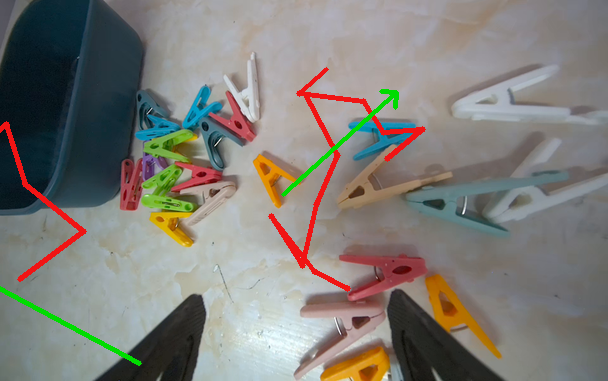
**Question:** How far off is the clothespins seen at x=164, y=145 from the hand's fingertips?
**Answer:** Approximately 8.3 inches

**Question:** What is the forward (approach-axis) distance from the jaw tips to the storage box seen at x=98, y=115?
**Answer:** Approximately 6.5 inches

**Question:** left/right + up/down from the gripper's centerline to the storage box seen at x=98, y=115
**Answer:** 8.3 inches left and 2.0 inches up

